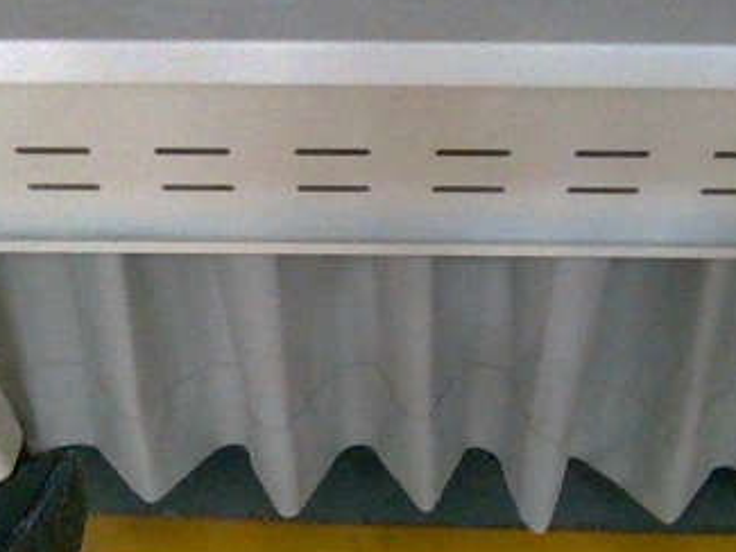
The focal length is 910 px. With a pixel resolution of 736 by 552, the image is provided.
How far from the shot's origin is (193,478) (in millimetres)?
851

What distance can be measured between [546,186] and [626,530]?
41.1 cm

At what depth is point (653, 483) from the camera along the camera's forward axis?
824mm

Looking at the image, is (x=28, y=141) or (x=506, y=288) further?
(x=506, y=288)

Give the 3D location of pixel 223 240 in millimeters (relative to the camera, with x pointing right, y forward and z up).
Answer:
(-96, 597, 23)

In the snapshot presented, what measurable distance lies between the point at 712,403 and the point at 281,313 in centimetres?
39.0

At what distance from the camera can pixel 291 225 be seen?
1.945 feet

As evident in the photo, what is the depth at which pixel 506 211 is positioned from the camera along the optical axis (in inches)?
23.04

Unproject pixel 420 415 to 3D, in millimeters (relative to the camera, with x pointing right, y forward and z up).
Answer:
(44, 769, -118)

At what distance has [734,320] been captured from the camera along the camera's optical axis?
763 millimetres

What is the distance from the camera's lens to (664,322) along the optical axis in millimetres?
755

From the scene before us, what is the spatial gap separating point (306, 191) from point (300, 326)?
0.204 meters

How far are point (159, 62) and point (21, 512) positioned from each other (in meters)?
0.288

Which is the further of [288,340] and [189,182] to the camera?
[288,340]

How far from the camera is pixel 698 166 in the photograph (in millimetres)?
560

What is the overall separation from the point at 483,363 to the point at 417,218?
0.229 meters

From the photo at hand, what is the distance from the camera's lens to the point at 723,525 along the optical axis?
83.0 centimetres

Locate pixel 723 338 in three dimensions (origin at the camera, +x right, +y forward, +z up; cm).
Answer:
(30.1, 77.0, -5.3)

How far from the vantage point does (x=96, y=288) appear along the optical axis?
711 mm

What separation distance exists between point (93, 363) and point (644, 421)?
48.7cm

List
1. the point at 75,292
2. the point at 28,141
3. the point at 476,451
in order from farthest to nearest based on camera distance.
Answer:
the point at 476,451 > the point at 75,292 > the point at 28,141

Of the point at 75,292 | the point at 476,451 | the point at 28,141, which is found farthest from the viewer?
the point at 476,451

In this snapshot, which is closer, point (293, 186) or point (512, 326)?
point (293, 186)
